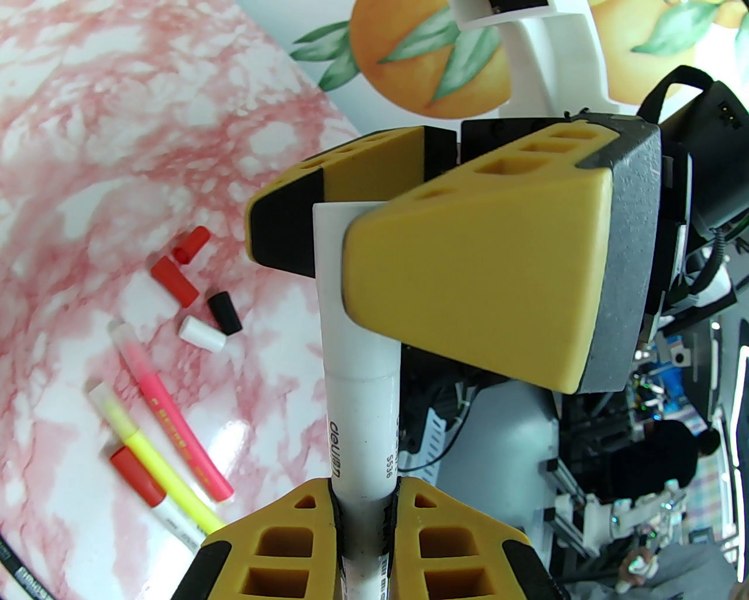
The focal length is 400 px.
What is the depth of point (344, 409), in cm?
7.1
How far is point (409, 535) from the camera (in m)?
0.066
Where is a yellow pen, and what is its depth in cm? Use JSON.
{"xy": [146, 454], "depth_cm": 19.1}
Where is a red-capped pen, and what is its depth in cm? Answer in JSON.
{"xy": [137, 483], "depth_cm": 17.9}
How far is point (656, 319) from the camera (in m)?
0.092
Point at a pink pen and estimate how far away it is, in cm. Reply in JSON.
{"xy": [170, 410], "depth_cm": 21.4}
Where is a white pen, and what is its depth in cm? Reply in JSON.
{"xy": [362, 434], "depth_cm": 7.1}
